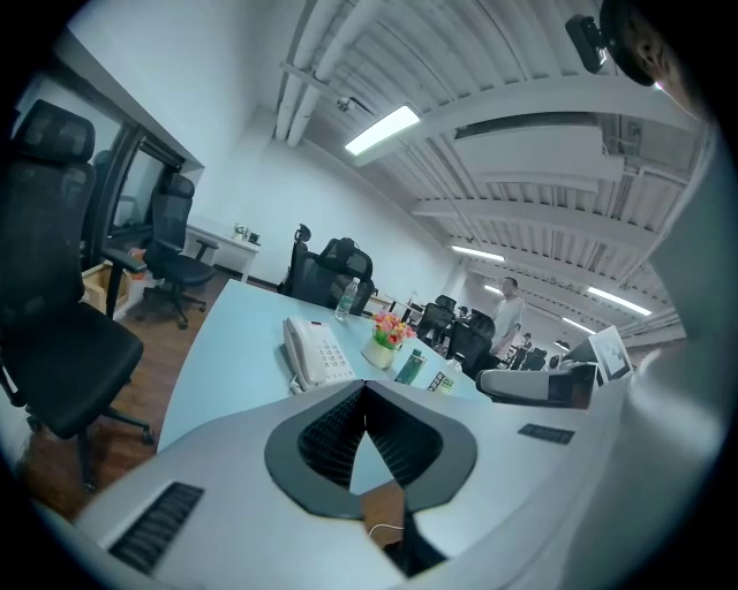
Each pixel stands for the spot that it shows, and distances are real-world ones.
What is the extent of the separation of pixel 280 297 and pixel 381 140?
6.532 ft

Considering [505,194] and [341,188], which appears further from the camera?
[341,188]

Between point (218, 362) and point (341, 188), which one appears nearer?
point (218, 362)

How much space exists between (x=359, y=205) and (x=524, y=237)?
3493mm

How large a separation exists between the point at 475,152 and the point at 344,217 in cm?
232.0

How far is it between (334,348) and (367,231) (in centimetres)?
322.2

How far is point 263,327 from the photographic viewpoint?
1.599 ft

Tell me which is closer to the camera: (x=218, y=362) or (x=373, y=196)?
(x=218, y=362)

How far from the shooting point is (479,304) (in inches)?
195.27

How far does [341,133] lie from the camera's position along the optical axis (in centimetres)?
233.3

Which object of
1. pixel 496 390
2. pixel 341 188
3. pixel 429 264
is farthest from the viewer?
pixel 429 264

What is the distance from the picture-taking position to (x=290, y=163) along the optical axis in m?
2.307

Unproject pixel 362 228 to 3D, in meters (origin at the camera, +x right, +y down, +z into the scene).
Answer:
(-0.088, -1.293, 3.319)

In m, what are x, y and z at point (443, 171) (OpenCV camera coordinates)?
(1.248, -2.015, 2.368)

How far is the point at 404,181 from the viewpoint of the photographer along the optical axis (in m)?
3.218

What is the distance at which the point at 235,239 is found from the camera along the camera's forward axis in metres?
1.552

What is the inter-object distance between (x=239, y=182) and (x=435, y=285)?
201.56 inches

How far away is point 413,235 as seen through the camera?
4.001 metres

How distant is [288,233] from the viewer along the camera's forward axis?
8.809ft

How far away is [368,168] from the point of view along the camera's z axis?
2.946 meters

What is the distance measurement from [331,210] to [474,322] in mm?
2817

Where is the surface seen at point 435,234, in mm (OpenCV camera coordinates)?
(1826, -1595, 4352)

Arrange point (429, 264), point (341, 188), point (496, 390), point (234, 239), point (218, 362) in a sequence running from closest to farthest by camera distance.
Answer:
point (496, 390)
point (218, 362)
point (234, 239)
point (341, 188)
point (429, 264)
